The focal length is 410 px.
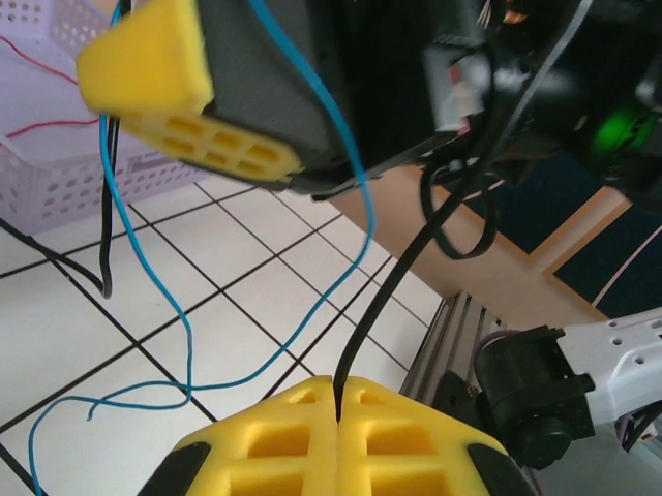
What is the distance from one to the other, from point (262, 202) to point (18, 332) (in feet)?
1.052

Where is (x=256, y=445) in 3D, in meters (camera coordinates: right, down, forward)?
(-0.013, 0.034, 0.072)

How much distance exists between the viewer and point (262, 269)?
0.448 meters

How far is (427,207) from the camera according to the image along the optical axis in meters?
0.173

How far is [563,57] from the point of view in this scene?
0.566ft

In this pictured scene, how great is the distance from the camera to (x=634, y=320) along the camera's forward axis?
0.971ft

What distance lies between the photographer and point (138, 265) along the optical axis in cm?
36.4

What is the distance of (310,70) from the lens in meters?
0.114

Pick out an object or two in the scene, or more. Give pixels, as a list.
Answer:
- blue cable [189,351]
- black cable [378,297]

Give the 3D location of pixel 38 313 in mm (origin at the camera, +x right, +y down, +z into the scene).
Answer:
(-206, 45, 288)

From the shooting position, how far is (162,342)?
0.322 meters

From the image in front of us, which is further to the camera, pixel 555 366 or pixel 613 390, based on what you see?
pixel 555 366

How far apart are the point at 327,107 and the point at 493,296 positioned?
1.993ft

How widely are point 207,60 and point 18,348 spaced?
0.865 ft

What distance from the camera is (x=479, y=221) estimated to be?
2.043 feet

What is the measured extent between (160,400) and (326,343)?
17.4 centimetres

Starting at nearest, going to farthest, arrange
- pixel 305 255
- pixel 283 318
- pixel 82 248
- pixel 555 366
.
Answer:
pixel 555 366 < pixel 82 248 < pixel 283 318 < pixel 305 255
